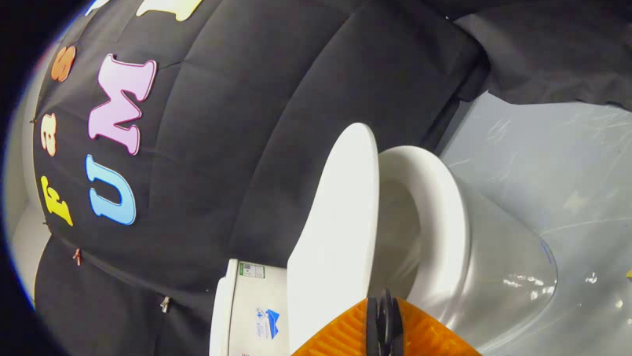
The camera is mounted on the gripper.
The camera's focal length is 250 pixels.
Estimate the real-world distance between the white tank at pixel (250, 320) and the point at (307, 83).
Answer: 0.759 m
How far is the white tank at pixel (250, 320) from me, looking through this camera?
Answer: 0.461 m
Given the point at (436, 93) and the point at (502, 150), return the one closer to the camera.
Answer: the point at (502, 150)
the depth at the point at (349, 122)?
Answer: 0.847 m
